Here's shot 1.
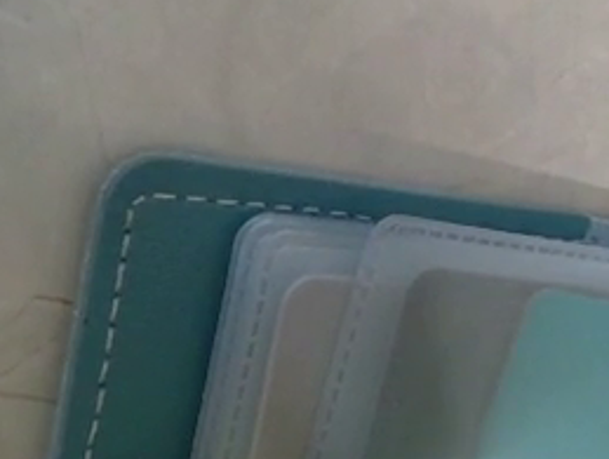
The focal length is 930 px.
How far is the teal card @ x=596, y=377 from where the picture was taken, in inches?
about 4.2 inches

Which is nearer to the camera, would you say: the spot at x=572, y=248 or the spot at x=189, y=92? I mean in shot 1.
the spot at x=189, y=92

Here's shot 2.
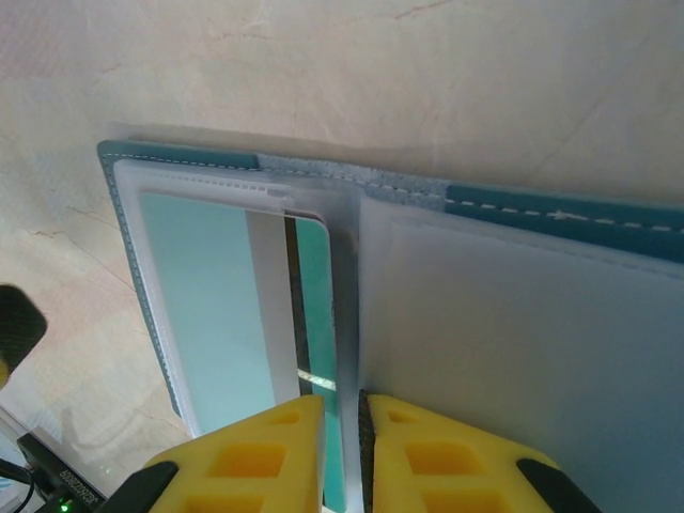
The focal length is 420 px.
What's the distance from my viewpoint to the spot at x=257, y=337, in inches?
about 4.0 inches

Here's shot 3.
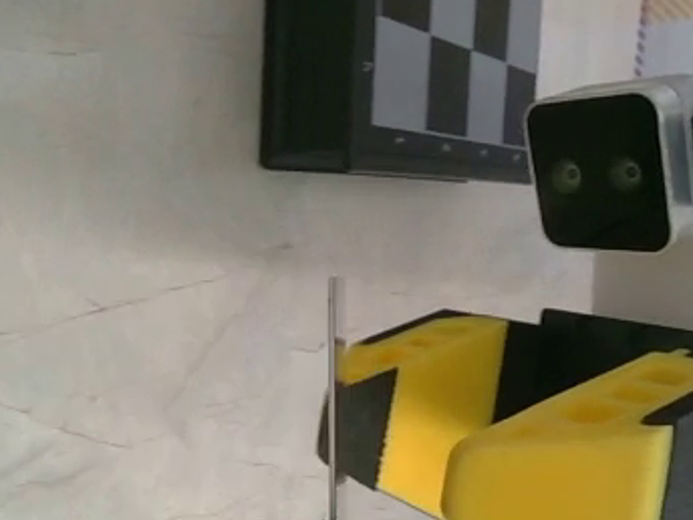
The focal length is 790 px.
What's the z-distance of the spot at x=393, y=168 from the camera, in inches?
about 12.4 inches

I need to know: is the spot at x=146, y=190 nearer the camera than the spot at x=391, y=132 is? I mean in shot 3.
yes

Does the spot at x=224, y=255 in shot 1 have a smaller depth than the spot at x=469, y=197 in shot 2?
no

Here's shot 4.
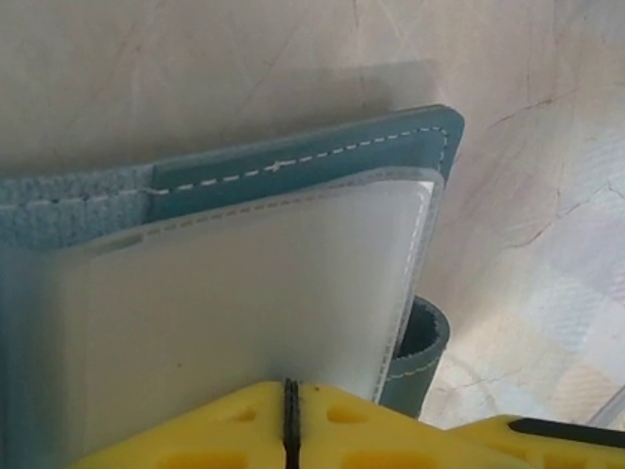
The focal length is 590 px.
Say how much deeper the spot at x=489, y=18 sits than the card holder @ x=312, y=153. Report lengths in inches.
about 1.0 inches

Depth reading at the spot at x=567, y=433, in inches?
about 4.9 inches

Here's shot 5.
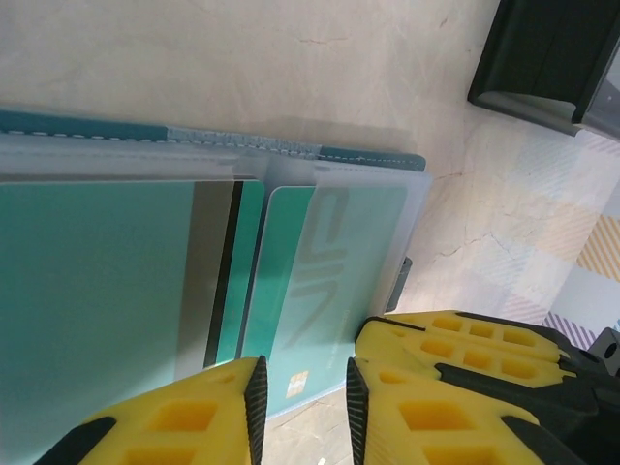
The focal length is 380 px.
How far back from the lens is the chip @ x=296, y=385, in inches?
about 5.3 inches

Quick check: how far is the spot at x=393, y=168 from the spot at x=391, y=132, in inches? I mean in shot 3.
about 0.6 inches

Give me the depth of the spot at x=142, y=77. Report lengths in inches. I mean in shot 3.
about 10.2 inches

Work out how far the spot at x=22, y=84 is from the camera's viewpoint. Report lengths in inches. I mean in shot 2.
about 5.3 inches

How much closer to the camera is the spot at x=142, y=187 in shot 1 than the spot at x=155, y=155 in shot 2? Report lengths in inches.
0.8 inches

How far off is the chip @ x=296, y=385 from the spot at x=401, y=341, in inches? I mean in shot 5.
about 1.6 inches

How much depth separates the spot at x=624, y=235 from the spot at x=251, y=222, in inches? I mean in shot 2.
about 1.2 inches

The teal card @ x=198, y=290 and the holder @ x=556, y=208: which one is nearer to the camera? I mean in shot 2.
the holder

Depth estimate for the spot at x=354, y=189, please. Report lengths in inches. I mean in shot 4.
about 3.4 inches

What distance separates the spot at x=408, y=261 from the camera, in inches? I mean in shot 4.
about 4.0 inches

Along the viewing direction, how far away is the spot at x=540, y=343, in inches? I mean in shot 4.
about 9.9 inches

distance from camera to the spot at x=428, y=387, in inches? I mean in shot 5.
about 2.8 inches

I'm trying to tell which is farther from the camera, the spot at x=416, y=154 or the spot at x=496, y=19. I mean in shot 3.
the spot at x=496, y=19

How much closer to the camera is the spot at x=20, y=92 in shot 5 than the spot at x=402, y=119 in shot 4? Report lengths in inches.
0.9 inches

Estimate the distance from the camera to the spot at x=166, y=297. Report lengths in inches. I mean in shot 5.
about 3.4 inches

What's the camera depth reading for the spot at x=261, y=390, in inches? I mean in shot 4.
about 3.4 inches

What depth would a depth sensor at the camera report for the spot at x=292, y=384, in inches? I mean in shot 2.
about 4.0 inches

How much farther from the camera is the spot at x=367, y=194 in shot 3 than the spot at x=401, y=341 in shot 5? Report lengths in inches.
9.9 inches

